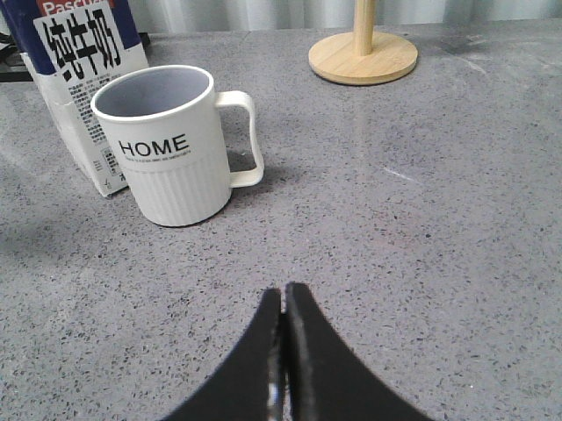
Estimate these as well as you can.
**Find the distance between the spot at column 423, row 227 and the camera.
[A] 7 cm
[B] 31 cm
[C] 11 cm
[D] 18 cm**
B

**Distance of the spot at column 431, row 85 relative to the spot at column 170, row 276?
[A] 4 cm
[B] 34 cm
[C] 17 cm
[D] 8 cm**
B

**Which has more distance from the camera: the spot at column 545, row 111 or the spot at column 396, row 285?
[A] the spot at column 545, row 111
[B] the spot at column 396, row 285**
A

